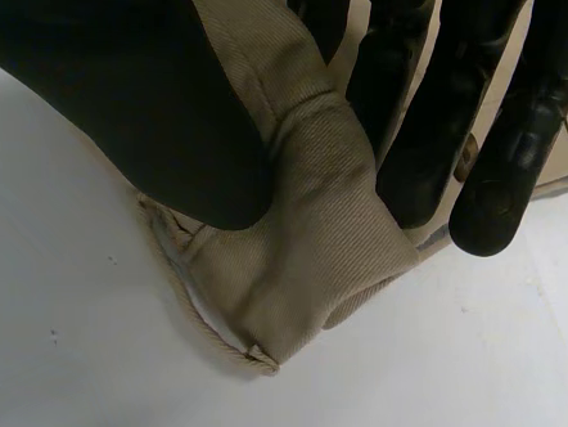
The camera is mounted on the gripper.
Operator: How far back from the lens is the spot at pixel (359, 396)?
Robot: Roughly 16.1 centimeters.
Operator: Estimate the distance between the camera and the spot at pixel (122, 323).
Robot: The spot at pixel (122, 323) sits about 14.2 centimeters away.
Operator: The spot at pixel (361, 364): less than 40 centimeters from camera?
Robot: Yes
Operator: Compute the depth of the spot at pixel (566, 283) in camera coordinates.
Robot: Estimated at 21.7 centimeters.
Operator: Distance of the spot at pixel (213, 308) from the lens?
Robot: The depth is 15.0 centimeters.
Operator: what is distance of the spot at pixel (215, 364) to the camera
Robot: Close to 14.8 centimeters.
